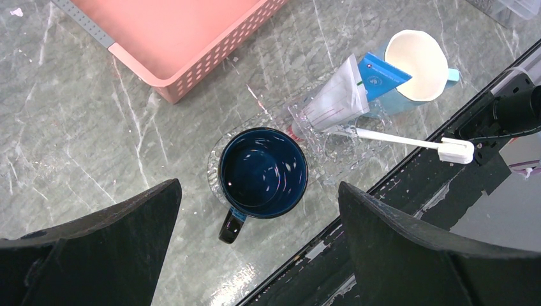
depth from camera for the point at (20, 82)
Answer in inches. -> The camera is 12.3in from the point at (20, 82).
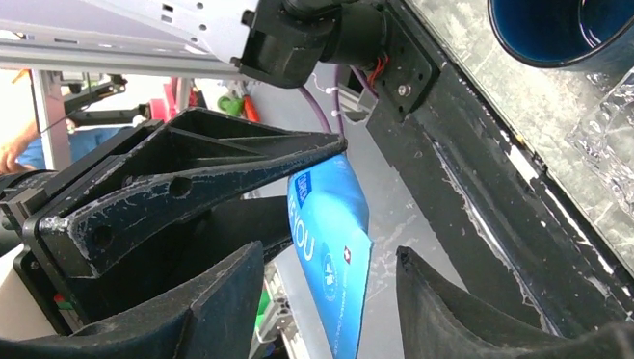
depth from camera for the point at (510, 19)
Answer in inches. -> The camera is 8.9in from the point at (510, 19).
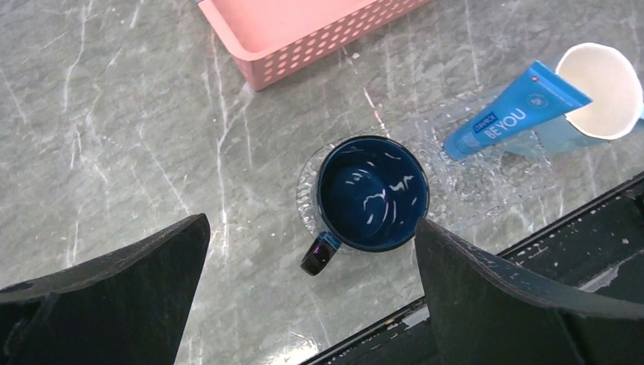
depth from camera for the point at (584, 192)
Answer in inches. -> The camera is 15.8in from the point at (584, 192).
